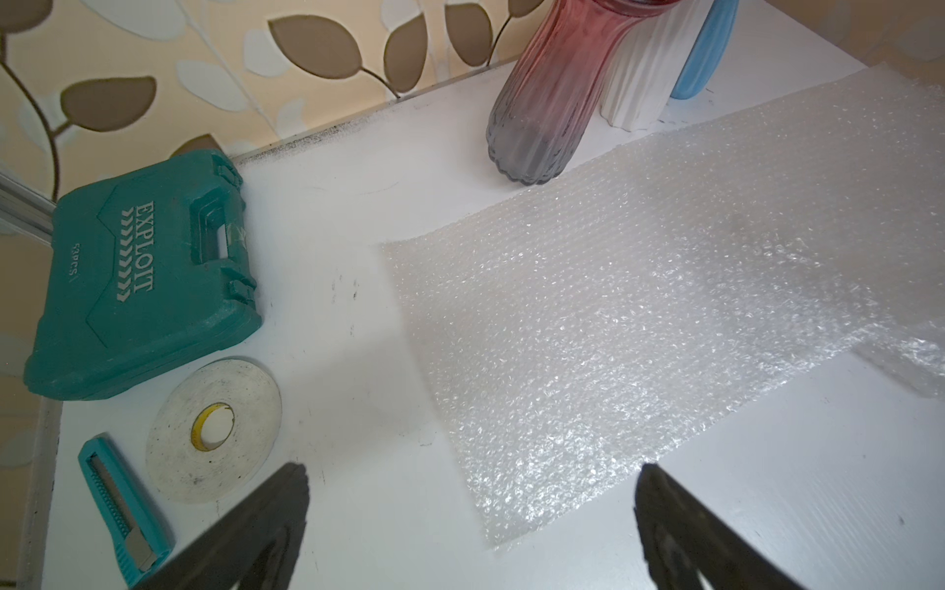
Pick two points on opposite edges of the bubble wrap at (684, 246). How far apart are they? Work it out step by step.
True span ≈ 31.3 cm
Endpoints: (640, 140), (748, 400)
Apparent span = √((748 − 640)² + (400 − 140)²) = 282 px
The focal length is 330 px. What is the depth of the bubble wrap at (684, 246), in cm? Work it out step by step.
Depth = focal length × true span / apparent span = 330 × 31.3 / 282 = 36.6 cm
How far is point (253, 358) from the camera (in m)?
0.351
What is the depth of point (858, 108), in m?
0.437
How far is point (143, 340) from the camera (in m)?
0.309
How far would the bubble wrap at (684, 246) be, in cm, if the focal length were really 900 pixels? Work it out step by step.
Depth = focal length × true span / apparent span = 900 × 31.3 / 282 = 99.9 cm
